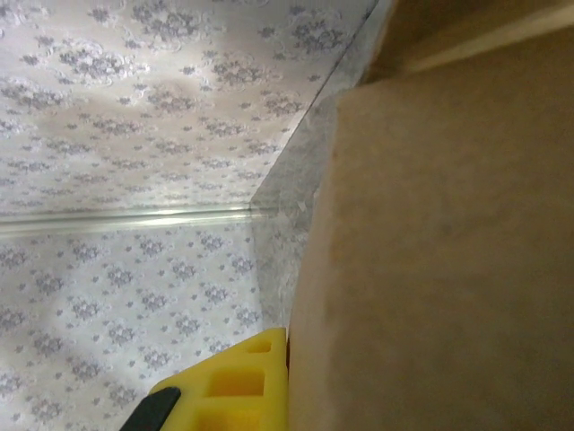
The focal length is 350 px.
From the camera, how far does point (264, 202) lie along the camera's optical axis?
2.245 ft

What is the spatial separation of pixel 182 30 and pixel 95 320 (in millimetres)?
624

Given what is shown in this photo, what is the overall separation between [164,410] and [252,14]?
29.5 cm

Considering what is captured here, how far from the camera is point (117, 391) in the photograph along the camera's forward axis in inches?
26.67

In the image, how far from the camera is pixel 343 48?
332 millimetres

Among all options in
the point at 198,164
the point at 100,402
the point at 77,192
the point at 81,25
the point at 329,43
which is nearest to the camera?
the point at 81,25

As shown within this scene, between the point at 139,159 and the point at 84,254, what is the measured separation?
33.4cm

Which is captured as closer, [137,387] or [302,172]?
[302,172]

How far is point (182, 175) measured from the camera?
59.8 centimetres

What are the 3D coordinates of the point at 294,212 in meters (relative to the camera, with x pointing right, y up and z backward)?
(0.009, 0.005, -0.506)

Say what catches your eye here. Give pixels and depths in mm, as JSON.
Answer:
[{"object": "floral wallpapered wall", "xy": [134, 90], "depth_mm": 354}]

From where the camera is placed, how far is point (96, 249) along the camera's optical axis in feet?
2.395

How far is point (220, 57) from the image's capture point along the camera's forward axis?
32.4cm

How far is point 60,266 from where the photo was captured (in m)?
0.703

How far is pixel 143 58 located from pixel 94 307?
1.882 ft

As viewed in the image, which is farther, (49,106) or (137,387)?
(137,387)

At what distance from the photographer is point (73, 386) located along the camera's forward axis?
0.661 meters

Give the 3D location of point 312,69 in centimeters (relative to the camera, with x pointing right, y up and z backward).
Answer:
(2.5, 15.0, -35.8)
